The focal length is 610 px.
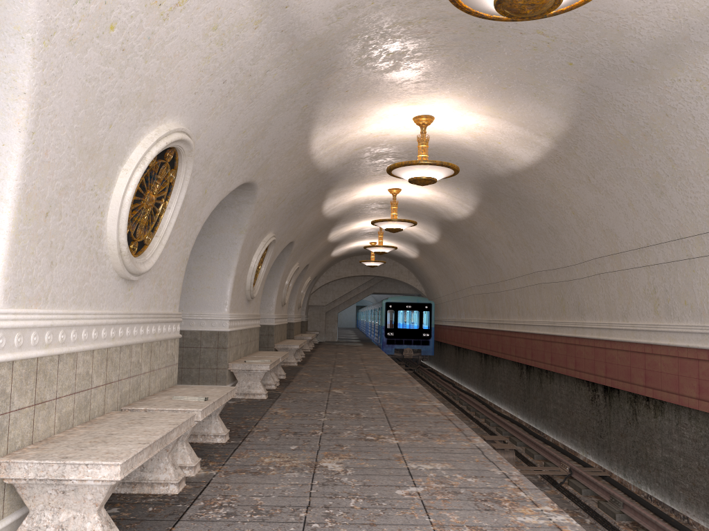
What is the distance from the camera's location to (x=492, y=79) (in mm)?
6986

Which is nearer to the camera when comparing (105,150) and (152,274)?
(105,150)

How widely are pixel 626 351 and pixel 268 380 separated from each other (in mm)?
5494

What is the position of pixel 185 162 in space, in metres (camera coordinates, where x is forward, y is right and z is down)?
(4.94, -1.36, -0.83)

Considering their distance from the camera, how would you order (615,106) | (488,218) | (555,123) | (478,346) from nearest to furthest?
(615,106) < (555,123) < (488,218) < (478,346)

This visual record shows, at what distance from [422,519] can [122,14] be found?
11.0ft

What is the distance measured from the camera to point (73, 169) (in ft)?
11.3

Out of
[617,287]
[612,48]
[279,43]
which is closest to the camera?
[279,43]

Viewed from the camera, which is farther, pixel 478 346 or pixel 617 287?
pixel 478 346

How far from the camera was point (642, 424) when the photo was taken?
8195 millimetres

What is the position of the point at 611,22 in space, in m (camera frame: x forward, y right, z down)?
(5.23, 2.19, -2.07)

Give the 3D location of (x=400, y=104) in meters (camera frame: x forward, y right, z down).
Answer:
(7.90, 0.59, -2.08)

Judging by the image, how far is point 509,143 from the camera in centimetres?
876

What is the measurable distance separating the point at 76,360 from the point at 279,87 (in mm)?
3166

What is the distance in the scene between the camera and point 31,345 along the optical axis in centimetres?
328

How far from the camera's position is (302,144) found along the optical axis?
7.93 m

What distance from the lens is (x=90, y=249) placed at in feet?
12.9

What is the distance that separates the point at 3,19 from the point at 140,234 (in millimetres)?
2209

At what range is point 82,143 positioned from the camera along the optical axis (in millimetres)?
3470

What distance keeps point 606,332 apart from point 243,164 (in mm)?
5889

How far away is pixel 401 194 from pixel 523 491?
10028 millimetres

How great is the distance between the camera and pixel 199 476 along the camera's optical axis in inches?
182

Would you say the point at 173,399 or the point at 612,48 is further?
the point at 612,48
